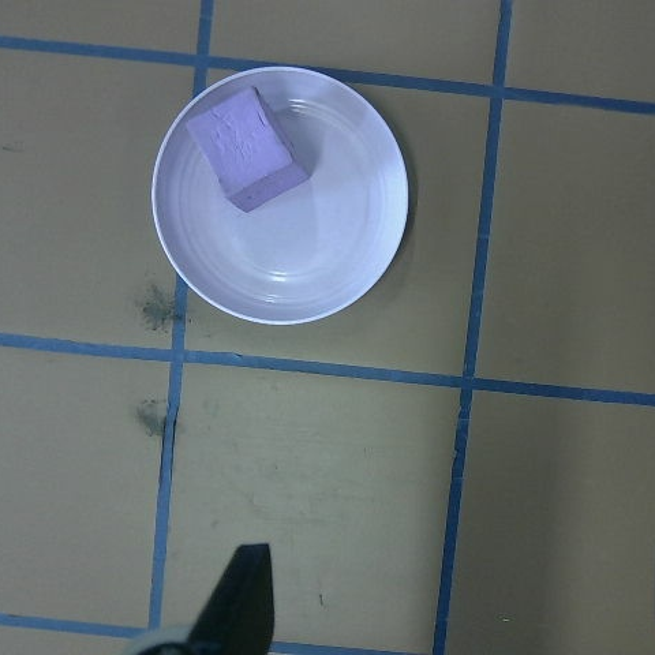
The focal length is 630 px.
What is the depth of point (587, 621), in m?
0.534
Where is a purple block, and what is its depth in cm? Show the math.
Position in the image: (240, 139)
Edges: (220, 102), (274, 197)
Span in the image = sqrt((274 - 220)^2 + (197 - 102)^2) = 109 px
True span: about 7.8 cm
Distance from the camera = focal length * true span / span in the image = 630 * 7.8 / 109 = 45.1 cm
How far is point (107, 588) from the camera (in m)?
0.528
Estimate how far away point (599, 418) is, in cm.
52.6
